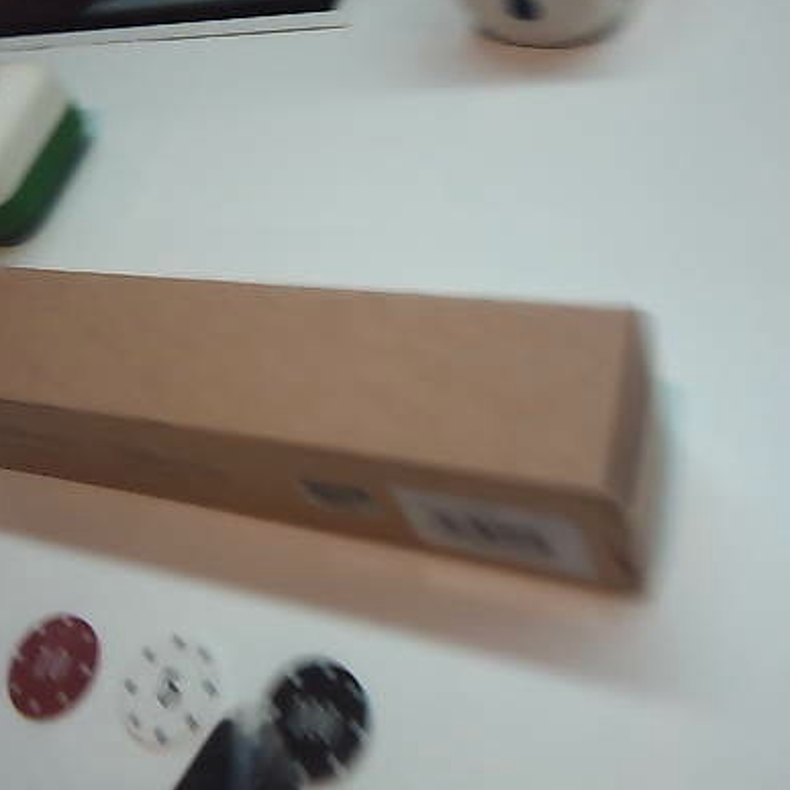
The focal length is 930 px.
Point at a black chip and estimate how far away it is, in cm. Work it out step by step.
Pixel: (317, 701)
Opposite edges: (290, 670), (352, 759)
Size in pixels = sqrt((352 - 290)^2 + (759 - 670)^2) = 108 px
Physical size ≈ 3.7 cm
Distance = focal length * physical size / size in pixels = 930 * 3.7 / 108 = 31.9 cm
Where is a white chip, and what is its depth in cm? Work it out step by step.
Pixel: (172, 693)
Opposite edges: (152, 641), (185, 740)
Size in pixels = sqrt((185 - 152)^2 + (740 - 641)^2) = 104 px
Physical size ≈ 3.9 cm
Distance = focal length * physical size / size in pixels = 930 * 3.9 / 104 = 34.9 cm
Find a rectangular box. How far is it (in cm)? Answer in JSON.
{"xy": [446, 425], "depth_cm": 28.3}
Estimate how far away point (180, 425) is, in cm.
32.1
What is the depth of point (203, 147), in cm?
52.0
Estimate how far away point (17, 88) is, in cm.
51.4
